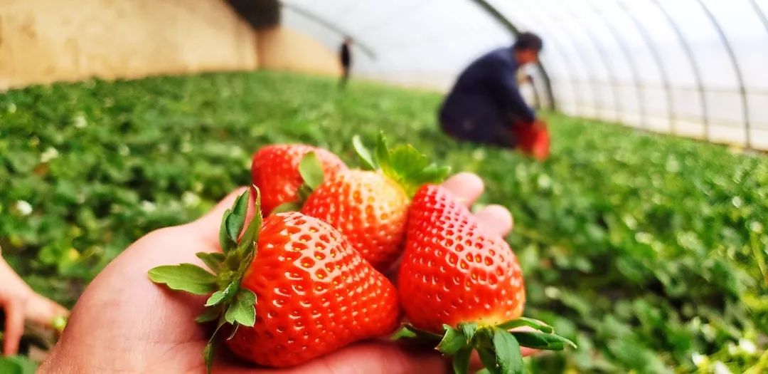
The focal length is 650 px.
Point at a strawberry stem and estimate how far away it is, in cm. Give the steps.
Position in the image: (401, 164)
Edge pixels: (353, 145), (442, 179)
Span in the image = sqrt((442 - 353)**2 + (179 - 145)**2) = 95 px
Real span ~ 3.8 cm
Distance from the camera = focal length * real span / span in the image = 650 * 3.8 / 95 = 26.0 cm
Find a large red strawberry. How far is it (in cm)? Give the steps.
Position in the image: (373, 199)
Edge pixels: (343, 233), (419, 153)
Span in the image = sqrt((419 - 343)**2 + (233 - 153)**2) = 110 px
Real span ~ 4.2 cm
Distance from the camera = focal length * real span / span in the image = 650 * 4.2 / 110 = 24.8 cm
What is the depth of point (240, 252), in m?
0.213
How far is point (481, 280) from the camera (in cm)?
22.4
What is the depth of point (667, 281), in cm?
34.2
